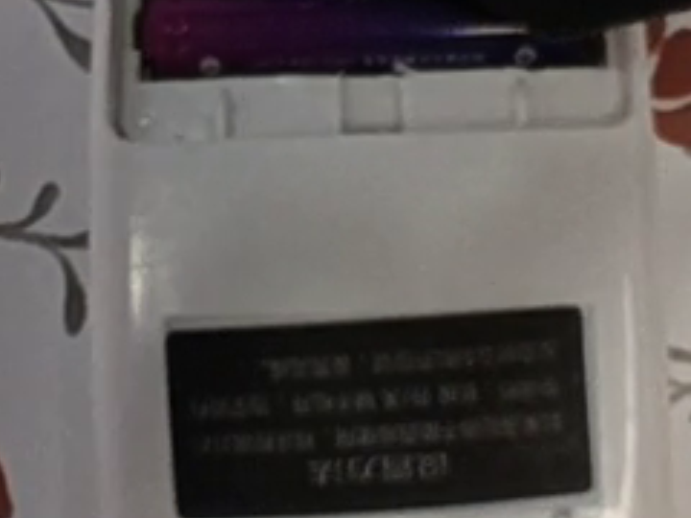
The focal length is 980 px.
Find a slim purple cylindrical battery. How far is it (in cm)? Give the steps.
Location: (194, 33)
Edge pixels: (139, 34), (528, 34)
Size in the image = 528 - 139 = 389 px
Actual size ≈ 3.7 cm
Depth = focal length * actual size / size in the image = 980 * 3.7 / 389 = 9.3 cm
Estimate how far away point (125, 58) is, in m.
0.091
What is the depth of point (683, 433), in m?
0.101
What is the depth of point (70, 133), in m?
0.105
